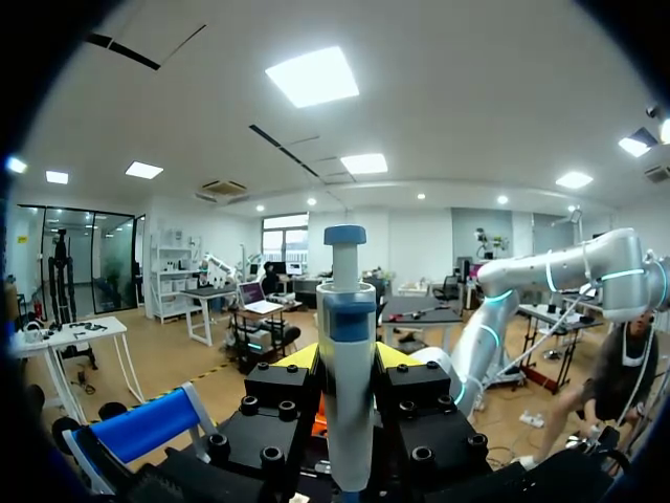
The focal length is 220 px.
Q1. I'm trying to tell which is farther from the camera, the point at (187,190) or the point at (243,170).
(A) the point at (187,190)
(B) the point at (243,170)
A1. (A) the point at (187,190)

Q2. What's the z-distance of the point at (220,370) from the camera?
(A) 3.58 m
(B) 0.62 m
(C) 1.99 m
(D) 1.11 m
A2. (C) 1.99 m

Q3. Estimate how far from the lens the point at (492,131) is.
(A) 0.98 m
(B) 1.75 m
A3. (B) 1.75 m

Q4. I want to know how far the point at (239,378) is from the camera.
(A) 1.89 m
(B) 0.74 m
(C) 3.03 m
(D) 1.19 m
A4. (A) 1.89 m

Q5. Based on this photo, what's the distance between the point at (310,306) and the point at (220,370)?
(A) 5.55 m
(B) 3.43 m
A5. (B) 3.43 m

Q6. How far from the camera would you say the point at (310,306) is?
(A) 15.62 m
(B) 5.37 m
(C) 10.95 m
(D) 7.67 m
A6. (B) 5.37 m

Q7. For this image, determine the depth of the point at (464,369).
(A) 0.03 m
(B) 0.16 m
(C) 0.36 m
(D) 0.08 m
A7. (C) 0.36 m

